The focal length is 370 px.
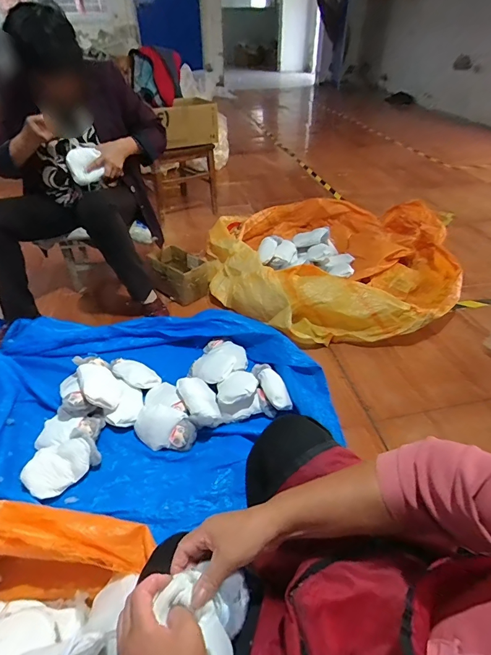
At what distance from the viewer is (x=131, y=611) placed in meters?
0.384

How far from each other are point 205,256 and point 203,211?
2.221ft

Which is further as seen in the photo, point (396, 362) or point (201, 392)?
point (396, 362)

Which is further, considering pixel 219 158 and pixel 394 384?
pixel 219 158

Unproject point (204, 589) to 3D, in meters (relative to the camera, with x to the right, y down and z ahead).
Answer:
(-0.046, 0.293, 0.415)

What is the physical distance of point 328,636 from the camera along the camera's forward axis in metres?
0.420

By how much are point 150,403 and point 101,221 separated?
2.001ft

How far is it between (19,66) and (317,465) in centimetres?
143.3

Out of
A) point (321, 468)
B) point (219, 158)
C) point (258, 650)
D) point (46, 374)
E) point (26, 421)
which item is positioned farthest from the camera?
point (219, 158)

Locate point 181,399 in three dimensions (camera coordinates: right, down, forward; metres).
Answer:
(-0.191, 0.213, 1.109)

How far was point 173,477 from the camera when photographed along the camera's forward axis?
0.991m

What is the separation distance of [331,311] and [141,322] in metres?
0.709

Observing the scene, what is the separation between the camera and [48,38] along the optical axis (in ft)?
3.505

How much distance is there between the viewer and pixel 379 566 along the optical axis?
45.4cm

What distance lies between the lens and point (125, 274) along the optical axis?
1.371 metres

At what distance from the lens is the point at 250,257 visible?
1.554 m

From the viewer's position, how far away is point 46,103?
1247mm

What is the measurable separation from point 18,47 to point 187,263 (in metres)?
0.858

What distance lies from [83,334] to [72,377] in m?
0.277

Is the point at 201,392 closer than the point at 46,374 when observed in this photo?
Yes

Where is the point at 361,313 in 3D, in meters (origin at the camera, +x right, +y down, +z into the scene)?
(0.427, -0.051, 1.371)

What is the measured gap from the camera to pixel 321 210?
2.071 m

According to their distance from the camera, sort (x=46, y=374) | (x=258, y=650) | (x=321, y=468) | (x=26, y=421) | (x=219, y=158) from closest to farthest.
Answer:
1. (x=258, y=650)
2. (x=321, y=468)
3. (x=26, y=421)
4. (x=46, y=374)
5. (x=219, y=158)
